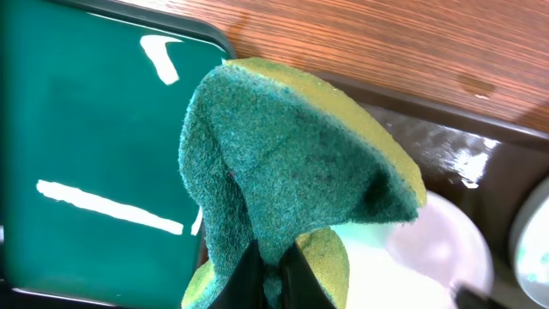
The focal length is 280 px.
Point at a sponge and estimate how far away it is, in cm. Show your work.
Location: (296, 167)
Endpoints: (185, 185), (420, 179)
Apparent size = √((420 - 185)² + (185 - 179)²) = 235 px
True size ≈ 6.8 cm
Distance from the camera = focal length × true size / apparent size = 280 × 6.8 / 235 = 8.1 cm
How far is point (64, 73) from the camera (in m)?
0.20
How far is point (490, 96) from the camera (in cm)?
21.7
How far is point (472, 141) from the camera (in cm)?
22.4
